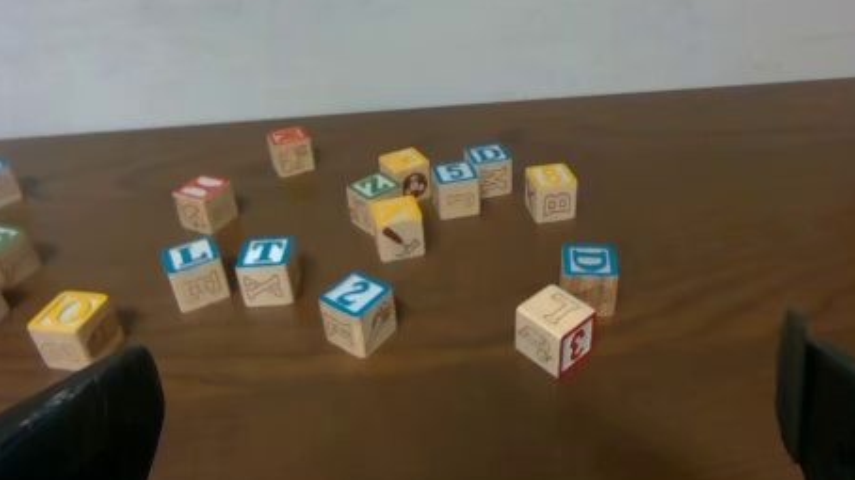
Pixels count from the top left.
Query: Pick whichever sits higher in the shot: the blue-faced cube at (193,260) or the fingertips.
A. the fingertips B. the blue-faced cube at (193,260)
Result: B.
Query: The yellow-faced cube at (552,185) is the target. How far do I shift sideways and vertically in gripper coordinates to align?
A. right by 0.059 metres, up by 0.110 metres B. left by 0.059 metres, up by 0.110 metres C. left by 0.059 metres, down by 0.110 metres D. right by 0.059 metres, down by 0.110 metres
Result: D.
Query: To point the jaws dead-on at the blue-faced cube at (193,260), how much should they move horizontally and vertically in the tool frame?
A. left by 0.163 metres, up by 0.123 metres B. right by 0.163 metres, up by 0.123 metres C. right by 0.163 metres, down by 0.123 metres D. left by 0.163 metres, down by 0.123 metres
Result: D.
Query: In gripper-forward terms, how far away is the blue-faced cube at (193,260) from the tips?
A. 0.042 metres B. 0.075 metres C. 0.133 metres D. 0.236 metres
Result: D.
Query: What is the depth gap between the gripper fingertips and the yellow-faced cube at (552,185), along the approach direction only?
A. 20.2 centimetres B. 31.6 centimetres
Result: B.
